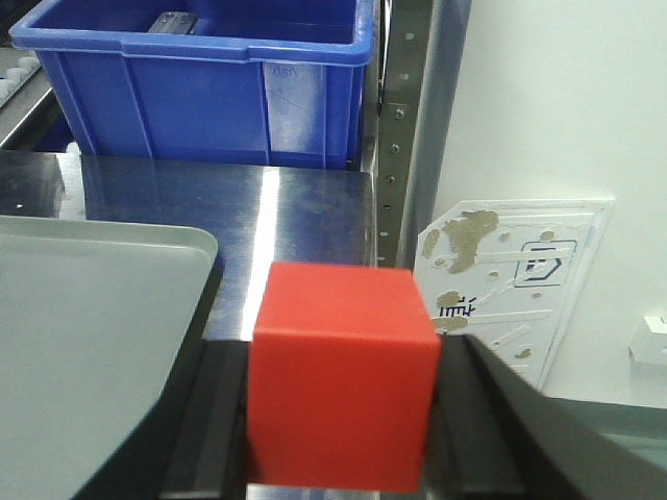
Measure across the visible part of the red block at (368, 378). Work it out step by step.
True size ≈ 3.2 cm
Opposite edges: (250, 371), (433, 382)
Size in the image = √((433 − 250)² + (382 − 371)²) = 183 px
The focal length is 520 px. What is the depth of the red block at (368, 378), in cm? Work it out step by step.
Depth = focal length × true size / size in the image = 520 × 3.2 / 183 = 9.1 cm
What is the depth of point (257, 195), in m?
0.534
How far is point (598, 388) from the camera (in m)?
1.087
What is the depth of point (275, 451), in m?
0.096
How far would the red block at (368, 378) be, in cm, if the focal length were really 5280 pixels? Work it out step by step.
Depth = focal length × true size / size in the image = 5280 × 3.2 / 183 = 92.3 cm
